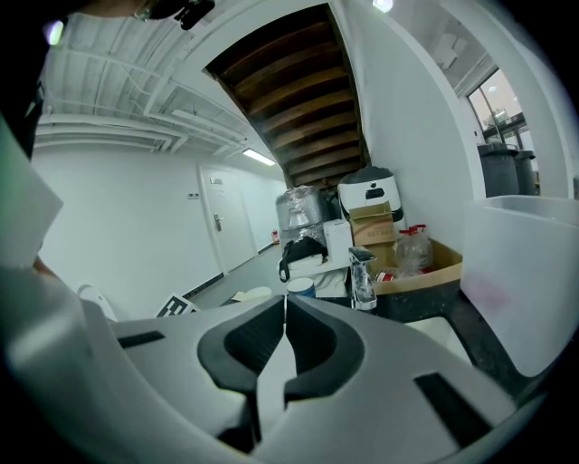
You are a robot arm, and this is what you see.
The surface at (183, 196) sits 1.81 m from the camera.
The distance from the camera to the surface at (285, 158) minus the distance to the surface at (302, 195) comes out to 0.56 m.
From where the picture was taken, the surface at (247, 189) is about 3.29 m away.
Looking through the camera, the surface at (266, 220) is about 3.84 m away.
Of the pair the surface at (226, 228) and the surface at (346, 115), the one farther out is the surface at (226, 228).
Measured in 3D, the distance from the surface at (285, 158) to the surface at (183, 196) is 1.70 m.
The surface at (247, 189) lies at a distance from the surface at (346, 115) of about 2.66 m.
